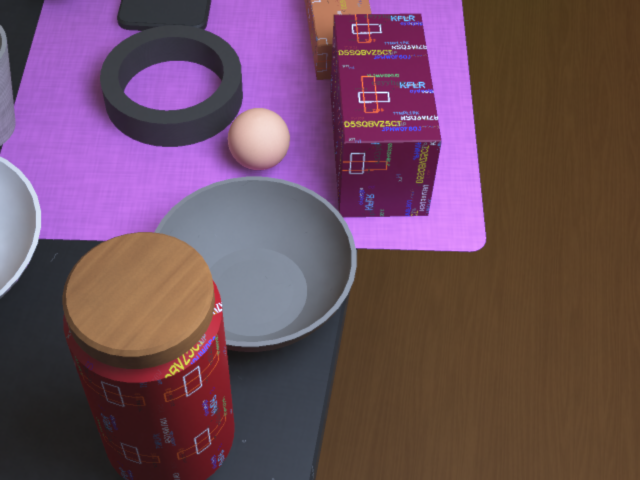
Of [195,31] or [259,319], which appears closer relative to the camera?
[259,319]

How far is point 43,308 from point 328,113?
0.249m

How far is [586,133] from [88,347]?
4.285 feet

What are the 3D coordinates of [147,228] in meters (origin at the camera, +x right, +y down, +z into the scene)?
(-0.115, -0.008, 0.655)

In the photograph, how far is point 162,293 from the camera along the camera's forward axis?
44.4cm

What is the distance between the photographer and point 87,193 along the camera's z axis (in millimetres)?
671

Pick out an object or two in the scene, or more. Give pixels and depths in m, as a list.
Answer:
- box (383,116): 0.617 m
- jar (151,356): 0.428 m

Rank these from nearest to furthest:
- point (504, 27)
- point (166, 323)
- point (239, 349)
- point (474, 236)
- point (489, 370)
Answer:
point (166, 323), point (239, 349), point (474, 236), point (489, 370), point (504, 27)

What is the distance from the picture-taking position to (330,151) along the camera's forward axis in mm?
700

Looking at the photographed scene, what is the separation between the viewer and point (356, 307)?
138.9 cm

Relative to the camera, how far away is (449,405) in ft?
4.264

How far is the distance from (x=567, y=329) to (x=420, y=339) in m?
0.209

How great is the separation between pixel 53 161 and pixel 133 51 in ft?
0.341

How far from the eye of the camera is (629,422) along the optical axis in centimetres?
129.1

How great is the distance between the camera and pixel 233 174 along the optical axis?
68.5cm

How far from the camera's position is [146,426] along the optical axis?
474 millimetres

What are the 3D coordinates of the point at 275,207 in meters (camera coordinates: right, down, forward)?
(-0.029, -0.021, 0.637)

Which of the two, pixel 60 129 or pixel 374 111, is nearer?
pixel 374 111
